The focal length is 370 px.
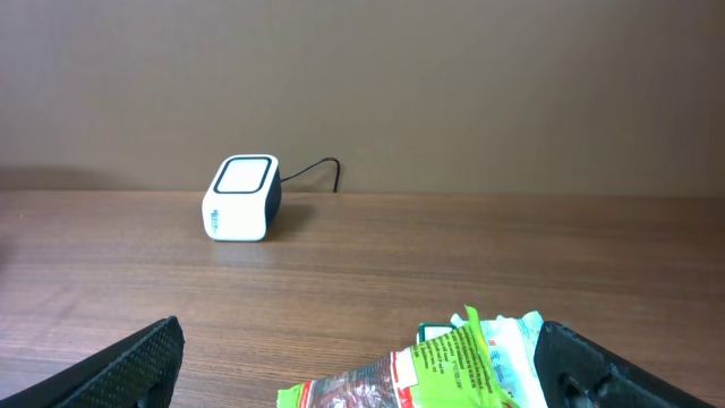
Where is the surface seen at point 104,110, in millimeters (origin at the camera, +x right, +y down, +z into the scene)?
(-451, -164, 645)

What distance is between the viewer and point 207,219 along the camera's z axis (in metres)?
0.501

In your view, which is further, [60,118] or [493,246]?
[60,118]

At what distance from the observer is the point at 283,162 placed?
2.111 feet

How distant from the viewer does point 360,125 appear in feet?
1.949

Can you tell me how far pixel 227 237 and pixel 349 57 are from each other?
1.039 feet

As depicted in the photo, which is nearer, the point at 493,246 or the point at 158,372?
the point at 158,372

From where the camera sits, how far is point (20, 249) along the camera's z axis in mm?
512

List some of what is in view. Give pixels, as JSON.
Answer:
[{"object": "snack packet", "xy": [441, 374]}]

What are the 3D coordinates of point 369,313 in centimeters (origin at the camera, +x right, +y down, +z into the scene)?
(1.1, 11.1, 36.9)

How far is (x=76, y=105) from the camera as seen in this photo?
648 mm

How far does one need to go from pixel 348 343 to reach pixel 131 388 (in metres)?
0.276

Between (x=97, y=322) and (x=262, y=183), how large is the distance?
0.244 metres

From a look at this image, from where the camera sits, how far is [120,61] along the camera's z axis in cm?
59.9

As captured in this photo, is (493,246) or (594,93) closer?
(493,246)

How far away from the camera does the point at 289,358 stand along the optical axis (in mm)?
322

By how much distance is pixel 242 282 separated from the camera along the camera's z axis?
424 millimetres

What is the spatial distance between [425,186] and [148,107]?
19.49 inches
